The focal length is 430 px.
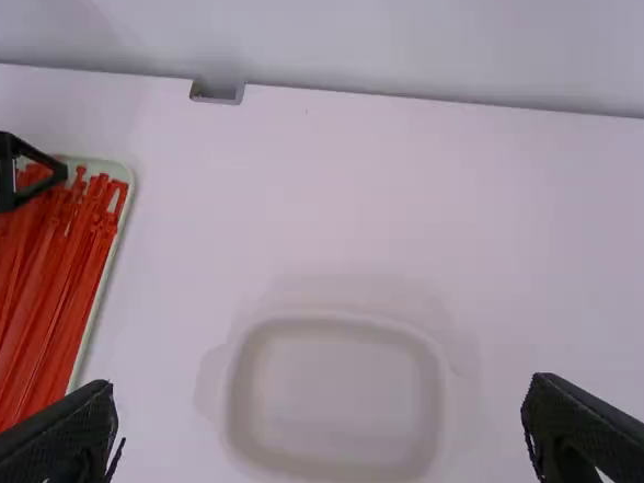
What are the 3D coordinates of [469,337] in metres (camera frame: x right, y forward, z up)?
(0.143, 0.416, -0.093)

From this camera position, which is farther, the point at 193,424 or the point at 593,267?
the point at 593,267

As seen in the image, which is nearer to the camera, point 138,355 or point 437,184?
point 138,355

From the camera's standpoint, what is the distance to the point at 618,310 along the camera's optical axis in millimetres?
422

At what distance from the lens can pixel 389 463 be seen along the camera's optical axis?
375mm

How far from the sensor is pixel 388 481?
14.55 inches

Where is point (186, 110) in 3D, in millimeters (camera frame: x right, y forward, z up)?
(-162, 511, 157)

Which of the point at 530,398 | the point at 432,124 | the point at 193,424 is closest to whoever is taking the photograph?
the point at 530,398

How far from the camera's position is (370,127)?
19.66 inches

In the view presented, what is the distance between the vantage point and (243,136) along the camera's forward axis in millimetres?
497

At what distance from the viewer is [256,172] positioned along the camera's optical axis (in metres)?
0.481

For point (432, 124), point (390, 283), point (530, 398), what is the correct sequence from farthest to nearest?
point (432, 124), point (390, 283), point (530, 398)

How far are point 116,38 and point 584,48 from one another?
0.518 metres

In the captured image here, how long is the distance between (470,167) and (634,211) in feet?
0.589

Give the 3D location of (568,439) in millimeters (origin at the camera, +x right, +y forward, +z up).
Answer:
(46, 79, -37)

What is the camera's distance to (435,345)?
1.309ft

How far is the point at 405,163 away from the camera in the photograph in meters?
0.483

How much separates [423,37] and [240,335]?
358mm

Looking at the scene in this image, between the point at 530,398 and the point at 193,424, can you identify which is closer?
the point at 530,398

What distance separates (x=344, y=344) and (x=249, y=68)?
0.348 metres

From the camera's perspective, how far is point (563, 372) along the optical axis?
15.87 inches

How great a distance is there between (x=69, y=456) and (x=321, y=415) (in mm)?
339

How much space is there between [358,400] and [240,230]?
208mm
